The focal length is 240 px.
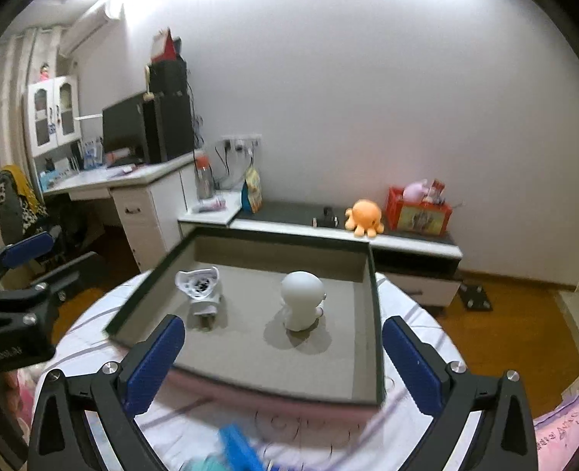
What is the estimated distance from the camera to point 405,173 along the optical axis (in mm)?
1182

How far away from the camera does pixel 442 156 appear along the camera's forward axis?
107.6cm

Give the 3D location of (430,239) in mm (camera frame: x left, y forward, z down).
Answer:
(-714, 1052, 11)

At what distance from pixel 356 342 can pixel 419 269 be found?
0.97 metres

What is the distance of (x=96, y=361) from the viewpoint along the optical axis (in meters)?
0.19

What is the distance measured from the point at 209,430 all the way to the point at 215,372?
66 mm

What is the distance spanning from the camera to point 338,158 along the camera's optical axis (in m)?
1.23

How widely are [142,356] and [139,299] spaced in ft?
0.72

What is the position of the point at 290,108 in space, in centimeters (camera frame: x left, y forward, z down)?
(-1.2, 113.8, -68.3)

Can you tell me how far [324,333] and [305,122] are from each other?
115.9 centimetres

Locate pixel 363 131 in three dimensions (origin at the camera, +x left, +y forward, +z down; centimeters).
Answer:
(-39.3, 112.7, -55.1)

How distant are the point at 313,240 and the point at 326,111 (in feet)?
3.36

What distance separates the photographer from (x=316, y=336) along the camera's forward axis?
25.3cm

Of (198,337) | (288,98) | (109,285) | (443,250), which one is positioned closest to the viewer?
(198,337)

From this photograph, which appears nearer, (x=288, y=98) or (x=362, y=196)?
(x=288, y=98)

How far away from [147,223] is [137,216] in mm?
72

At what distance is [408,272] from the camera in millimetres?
1030

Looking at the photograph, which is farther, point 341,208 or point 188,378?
point 341,208

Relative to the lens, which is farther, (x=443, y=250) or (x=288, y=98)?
(x=288, y=98)

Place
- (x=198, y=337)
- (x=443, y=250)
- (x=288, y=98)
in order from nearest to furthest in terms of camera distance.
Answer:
1. (x=198, y=337)
2. (x=443, y=250)
3. (x=288, y=98)

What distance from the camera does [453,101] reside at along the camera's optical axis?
90.6 cm

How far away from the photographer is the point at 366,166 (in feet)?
3.99

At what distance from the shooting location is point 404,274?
3.367 feet
